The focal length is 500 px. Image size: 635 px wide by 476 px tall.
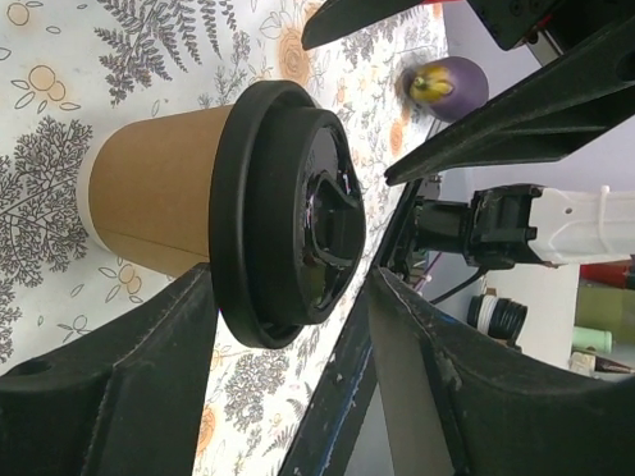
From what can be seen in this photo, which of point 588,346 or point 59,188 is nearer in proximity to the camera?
point 59,188

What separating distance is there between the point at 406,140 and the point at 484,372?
0.53 meters

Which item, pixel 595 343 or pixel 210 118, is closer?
pixel 210 118

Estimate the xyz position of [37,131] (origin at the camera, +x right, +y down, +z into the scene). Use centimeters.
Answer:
(-11.1, -4.2, 19.2)

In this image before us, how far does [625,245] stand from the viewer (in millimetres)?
468

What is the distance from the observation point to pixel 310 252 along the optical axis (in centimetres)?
15.7

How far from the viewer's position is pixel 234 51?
29.3 centimetres

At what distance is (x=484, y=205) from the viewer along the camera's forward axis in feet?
1.82

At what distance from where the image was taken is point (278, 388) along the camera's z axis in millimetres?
379

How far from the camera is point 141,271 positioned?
9.79 inches

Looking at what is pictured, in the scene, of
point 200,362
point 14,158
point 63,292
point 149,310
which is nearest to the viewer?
point 149,310

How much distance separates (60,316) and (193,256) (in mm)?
83

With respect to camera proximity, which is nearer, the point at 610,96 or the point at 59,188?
the point at 610,96

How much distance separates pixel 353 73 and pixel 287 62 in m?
0.11

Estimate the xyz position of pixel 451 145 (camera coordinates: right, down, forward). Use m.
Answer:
(0.044, -0.031, 0.167)

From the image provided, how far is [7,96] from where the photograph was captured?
18.0 cm

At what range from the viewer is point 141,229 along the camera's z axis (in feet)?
0.62

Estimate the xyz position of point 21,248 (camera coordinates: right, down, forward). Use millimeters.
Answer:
(-117, 4, 192)

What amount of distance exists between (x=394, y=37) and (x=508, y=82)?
0.32m

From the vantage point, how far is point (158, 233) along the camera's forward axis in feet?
0.60

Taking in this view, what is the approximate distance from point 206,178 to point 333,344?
320 mm

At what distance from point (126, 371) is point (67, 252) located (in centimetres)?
15.9

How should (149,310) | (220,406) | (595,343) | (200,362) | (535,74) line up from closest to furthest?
(149,310), (200,362), (535,74), (220,406), (595,343)
